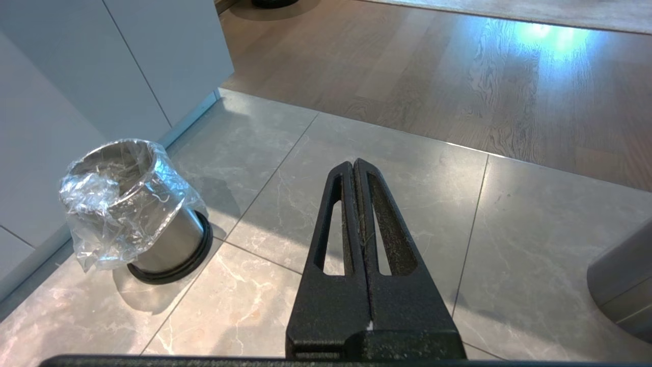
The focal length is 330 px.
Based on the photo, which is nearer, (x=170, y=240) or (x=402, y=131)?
(x=170, y=240)

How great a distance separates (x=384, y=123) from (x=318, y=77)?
1.242 feet

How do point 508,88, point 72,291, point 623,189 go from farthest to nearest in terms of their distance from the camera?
point 508,88, point 623,189, point 72,291

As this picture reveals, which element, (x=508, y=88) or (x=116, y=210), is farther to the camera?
(x=508, y=88)

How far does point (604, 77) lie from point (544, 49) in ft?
0.838

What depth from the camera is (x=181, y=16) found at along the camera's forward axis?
0.935m

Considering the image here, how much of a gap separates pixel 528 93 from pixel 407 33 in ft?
2.008

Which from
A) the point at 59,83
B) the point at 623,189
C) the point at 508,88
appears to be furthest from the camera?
the point at 508,88

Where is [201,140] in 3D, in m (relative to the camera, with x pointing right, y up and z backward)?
(-0.432, 0.163, -1.128)

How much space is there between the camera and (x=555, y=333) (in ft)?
2.220

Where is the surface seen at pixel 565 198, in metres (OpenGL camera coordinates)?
(0.658, -0.028, -0.886)

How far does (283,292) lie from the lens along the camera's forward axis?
0.777m

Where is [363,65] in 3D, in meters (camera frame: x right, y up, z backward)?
(0.154, 0.514, -1.361)

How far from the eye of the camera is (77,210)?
1.952 feet

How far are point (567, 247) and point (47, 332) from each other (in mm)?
1263

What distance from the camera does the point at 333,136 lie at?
1102mm

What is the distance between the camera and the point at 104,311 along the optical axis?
2.554 ft

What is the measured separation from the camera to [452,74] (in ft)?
4.235

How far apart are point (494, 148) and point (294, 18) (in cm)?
120.8

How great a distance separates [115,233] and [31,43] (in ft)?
1.423

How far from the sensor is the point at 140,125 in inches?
36.69

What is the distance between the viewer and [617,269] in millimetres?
664

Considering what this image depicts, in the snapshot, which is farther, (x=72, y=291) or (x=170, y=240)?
(x=72, y=291)
